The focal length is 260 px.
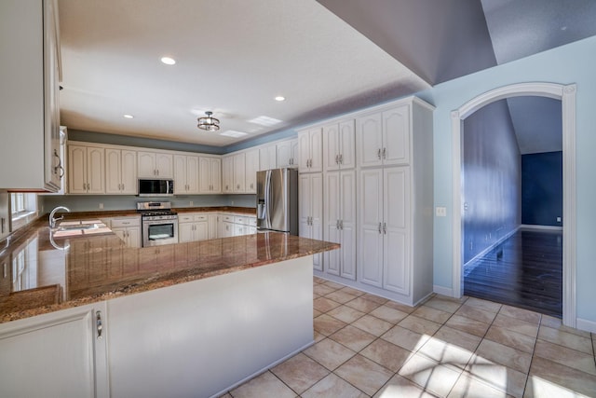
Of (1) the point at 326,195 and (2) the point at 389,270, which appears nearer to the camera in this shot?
(2) the point at 389,270

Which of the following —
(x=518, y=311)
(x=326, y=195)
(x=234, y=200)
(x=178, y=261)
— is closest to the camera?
(x=178, y=261)

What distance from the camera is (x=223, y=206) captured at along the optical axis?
718 cm

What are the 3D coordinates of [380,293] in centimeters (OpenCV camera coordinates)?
(108, 123, 338)

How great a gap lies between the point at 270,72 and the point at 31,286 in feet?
8.41

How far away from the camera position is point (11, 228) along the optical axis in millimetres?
2502

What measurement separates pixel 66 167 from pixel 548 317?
7.16 metres

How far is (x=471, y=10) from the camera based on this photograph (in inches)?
98.3

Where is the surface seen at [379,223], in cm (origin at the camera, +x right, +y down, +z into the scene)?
(105, 31, 334)

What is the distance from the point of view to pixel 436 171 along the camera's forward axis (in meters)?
3.39

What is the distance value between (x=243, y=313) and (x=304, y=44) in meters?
2.25

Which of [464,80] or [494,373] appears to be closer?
[494,373]

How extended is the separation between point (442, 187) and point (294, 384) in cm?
283

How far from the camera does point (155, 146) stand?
6078 millimetres

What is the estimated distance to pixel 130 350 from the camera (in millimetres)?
1342

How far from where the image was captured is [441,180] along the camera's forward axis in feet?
11.0

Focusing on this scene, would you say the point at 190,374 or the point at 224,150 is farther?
the point at 224,150

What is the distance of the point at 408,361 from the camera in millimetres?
2061

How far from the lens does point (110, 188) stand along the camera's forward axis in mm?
5273

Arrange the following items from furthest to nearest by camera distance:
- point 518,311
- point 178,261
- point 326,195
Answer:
point 326,195 → point 518,311 → point 178,261

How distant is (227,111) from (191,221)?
312 centimetres

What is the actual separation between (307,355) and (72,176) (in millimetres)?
5396

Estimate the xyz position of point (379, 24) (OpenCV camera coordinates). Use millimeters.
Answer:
(674, -1440, 2135)
